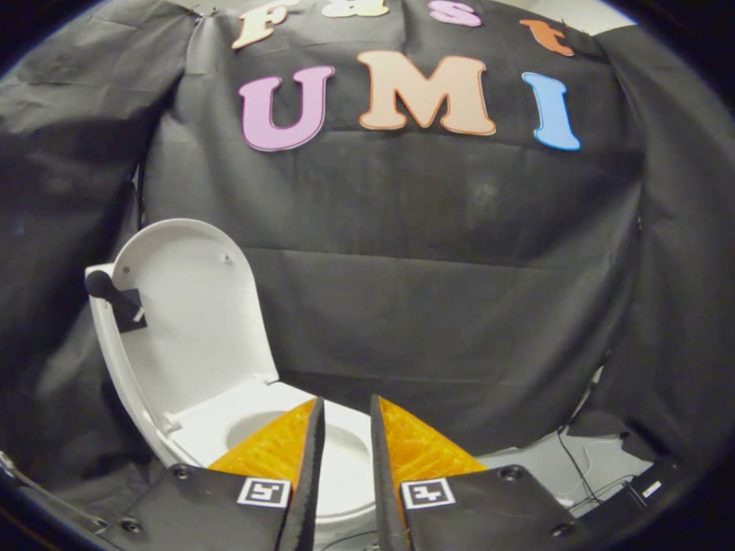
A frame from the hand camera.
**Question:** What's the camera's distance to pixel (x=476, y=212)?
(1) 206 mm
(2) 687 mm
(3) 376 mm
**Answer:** 2

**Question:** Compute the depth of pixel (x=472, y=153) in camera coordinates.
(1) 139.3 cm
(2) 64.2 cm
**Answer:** 2

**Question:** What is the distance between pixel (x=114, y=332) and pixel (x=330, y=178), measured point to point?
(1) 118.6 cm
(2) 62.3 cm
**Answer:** 2

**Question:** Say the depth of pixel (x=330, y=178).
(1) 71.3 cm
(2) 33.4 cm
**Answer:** 1

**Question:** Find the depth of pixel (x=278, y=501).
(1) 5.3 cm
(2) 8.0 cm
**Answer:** 1

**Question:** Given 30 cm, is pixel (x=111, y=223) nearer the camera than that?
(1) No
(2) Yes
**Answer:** 1

